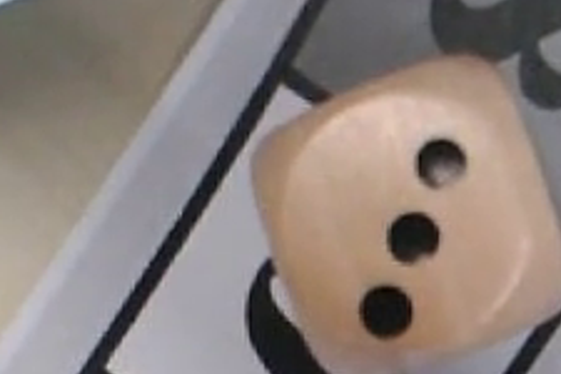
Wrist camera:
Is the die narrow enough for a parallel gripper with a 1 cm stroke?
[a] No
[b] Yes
[a] No
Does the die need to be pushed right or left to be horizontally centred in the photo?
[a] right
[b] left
[b] left
